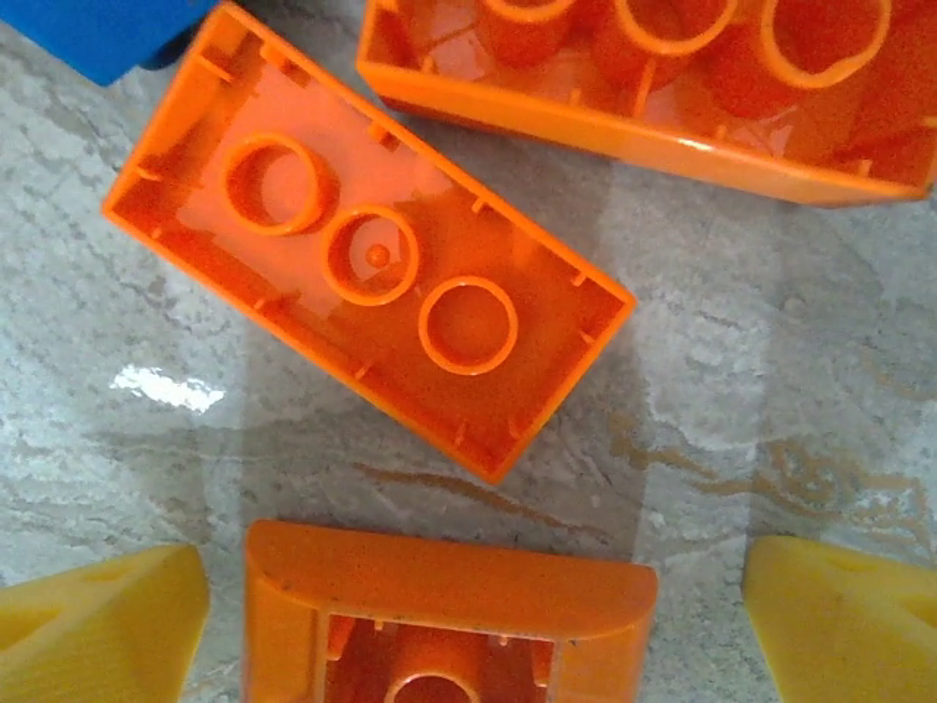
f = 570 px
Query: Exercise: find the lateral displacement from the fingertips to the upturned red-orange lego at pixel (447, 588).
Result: Left by 4 mm.
